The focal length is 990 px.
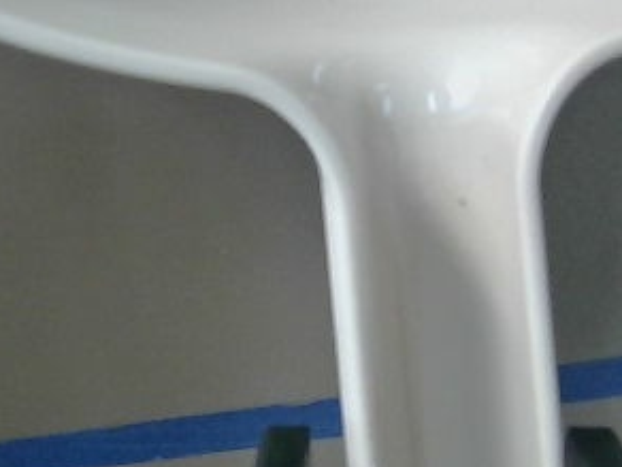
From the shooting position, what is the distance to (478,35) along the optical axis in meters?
0.15

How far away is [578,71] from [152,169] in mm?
91

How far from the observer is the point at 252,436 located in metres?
0.21

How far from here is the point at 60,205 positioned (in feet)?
0.66

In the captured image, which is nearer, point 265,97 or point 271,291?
point 265,97

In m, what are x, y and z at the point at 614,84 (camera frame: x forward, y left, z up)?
(0.202, -0.063, 0.031)

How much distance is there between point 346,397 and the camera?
0.15m

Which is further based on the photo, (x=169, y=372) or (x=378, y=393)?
(x=169, y=372)

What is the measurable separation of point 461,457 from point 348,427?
0.69 inches

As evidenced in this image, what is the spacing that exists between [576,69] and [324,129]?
0.125 feet

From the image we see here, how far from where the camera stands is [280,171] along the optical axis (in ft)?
0.66

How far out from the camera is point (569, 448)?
0.450ft

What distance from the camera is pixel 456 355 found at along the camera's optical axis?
14.6 cm

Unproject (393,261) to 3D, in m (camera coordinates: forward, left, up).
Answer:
(0.148, -0.012, -0.004)

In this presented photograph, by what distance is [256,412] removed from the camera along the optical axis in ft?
0.69

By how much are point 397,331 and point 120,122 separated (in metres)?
0.08

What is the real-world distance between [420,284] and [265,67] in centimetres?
4.0

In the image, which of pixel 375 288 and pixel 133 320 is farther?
pixel 133 320

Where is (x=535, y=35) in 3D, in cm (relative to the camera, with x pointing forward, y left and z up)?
(14.9, -3.4, 3.0)

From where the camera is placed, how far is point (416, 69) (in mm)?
150

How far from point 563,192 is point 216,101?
0.07m
